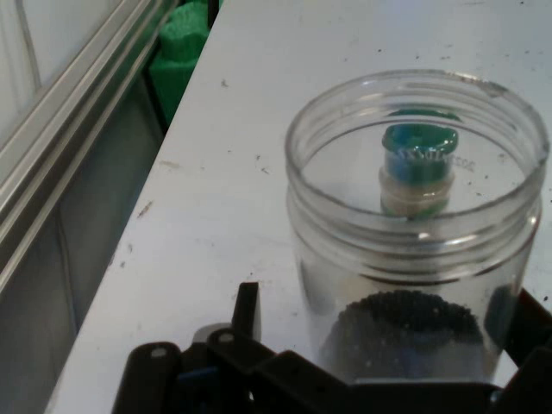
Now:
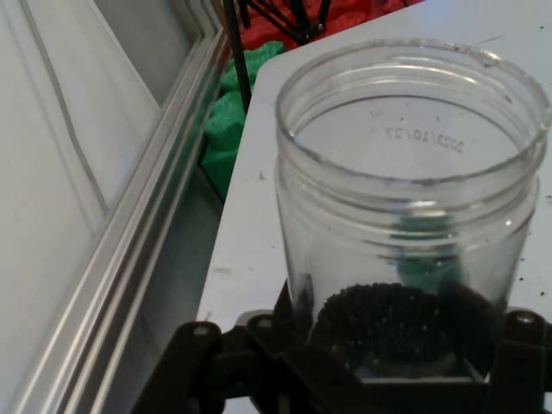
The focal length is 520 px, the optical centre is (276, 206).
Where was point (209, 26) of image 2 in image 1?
out of view
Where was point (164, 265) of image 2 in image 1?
[88, 165]
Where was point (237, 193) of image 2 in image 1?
[195, 95]
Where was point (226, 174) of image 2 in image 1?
[173, 87]
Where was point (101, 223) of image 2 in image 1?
[30, 99]
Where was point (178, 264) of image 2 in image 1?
[103, 169]
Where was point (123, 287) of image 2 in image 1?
[50, 166]
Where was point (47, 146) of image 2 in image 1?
out of view
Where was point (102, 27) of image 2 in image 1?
out of view
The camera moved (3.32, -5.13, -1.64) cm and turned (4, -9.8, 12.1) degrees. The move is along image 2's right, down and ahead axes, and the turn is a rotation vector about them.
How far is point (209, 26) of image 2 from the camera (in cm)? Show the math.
In image 1: out of view, so can't triangulate
Estimated depth ≈ 104.0 cm
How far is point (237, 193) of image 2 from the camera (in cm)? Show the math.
In image 1: (195, 95)
Lens distortion: small
With the camera's turn undone = (195, 95) rotated by (-4, 9.8, -12.1) degrees = (267, 143)
Disparity in y = 143 − 193 = -50 px
Pixels from centre = 143 − 206 = -63 px
Depth = (focal length × move down − pixels from centre × move ahead) ÷ disparity = (520 × (-5.13) − (-63) × (-1.64)) ÷ (-50) = (-2667.6 − 103.32) ÷ (-50) = -2770.92 ÷ (-50) = 55.4 cm
